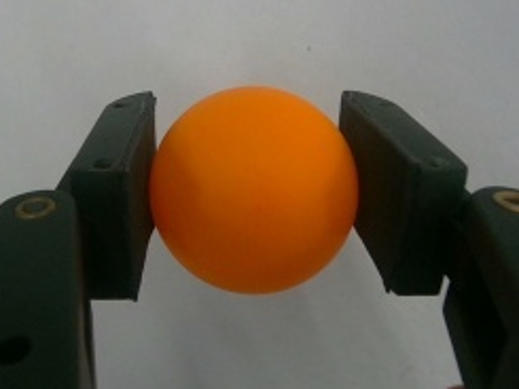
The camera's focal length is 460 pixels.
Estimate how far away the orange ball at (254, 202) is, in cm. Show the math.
True size ≈ 4.2 cm
Edge pixels: (254, 87), (254, 292)
Apparent size = 292 - 87 = 205 px
Depth = focal length · true size / apparent size = 460 · 4.2 / 205 = 9.4 cm
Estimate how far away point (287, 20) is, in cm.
15.0
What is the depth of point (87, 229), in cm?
7.9
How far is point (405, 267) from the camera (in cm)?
8.1
